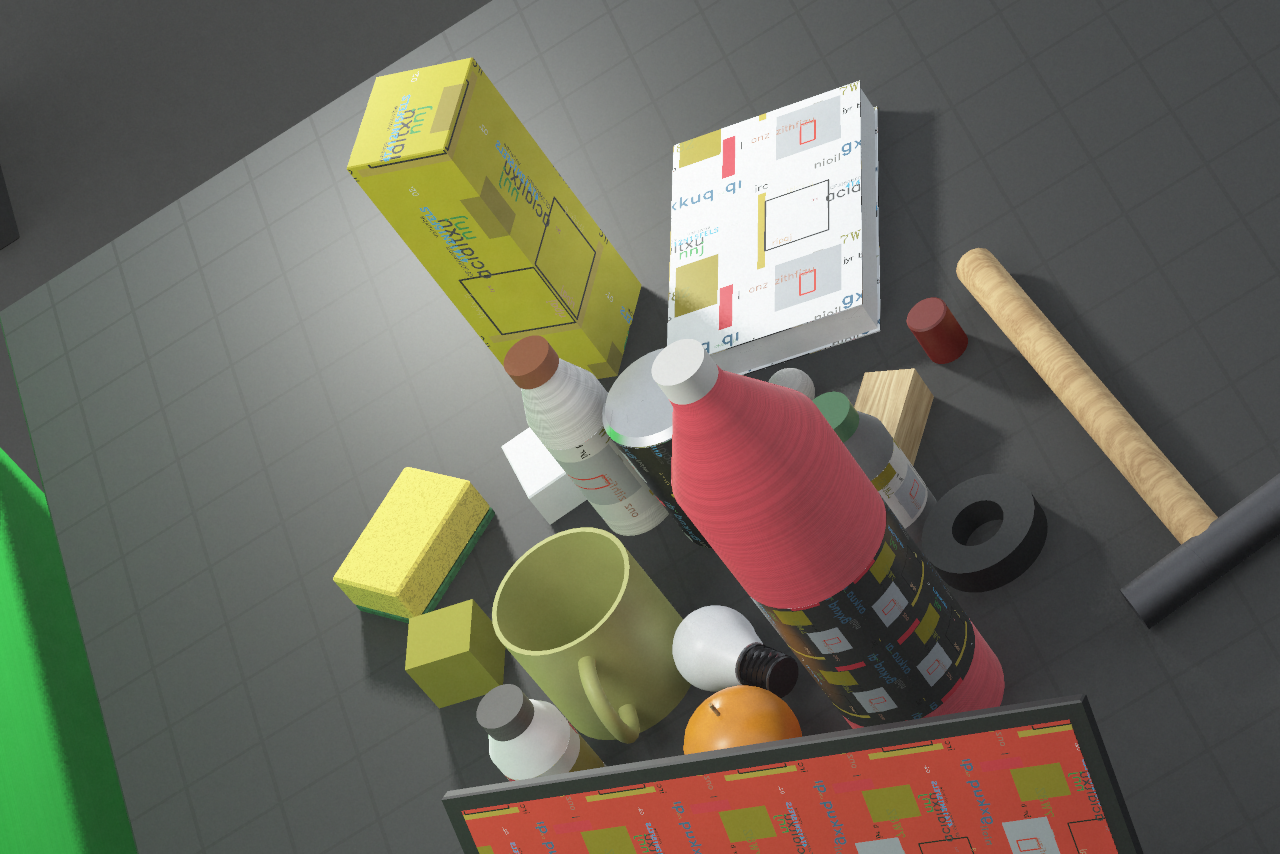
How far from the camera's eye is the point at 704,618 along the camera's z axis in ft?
7.606

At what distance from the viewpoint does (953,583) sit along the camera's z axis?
90.66 inches

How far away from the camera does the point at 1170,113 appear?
246.5 centimetres

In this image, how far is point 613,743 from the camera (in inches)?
92.96

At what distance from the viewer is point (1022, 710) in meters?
1.948

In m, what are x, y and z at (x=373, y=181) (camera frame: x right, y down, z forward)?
(-0.160, -0.148, 2.449)

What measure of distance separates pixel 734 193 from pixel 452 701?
0.378 meters

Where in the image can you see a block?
(454, 653)

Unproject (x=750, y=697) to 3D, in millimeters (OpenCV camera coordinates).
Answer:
(61, 150, 2252)

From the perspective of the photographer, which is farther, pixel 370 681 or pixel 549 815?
pixel 370 681

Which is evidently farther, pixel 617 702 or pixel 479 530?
pixel 479 530

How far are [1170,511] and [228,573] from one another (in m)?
0.677

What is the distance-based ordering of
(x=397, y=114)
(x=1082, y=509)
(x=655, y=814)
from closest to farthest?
(x=655, y=814) < (x=1082, y=509) < (x=397, y=114)

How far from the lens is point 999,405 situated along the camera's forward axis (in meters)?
2.382

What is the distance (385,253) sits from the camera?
2744mm

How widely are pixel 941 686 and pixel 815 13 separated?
639mm

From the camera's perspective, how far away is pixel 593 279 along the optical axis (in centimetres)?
254.5

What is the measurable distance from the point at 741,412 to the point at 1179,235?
435mm
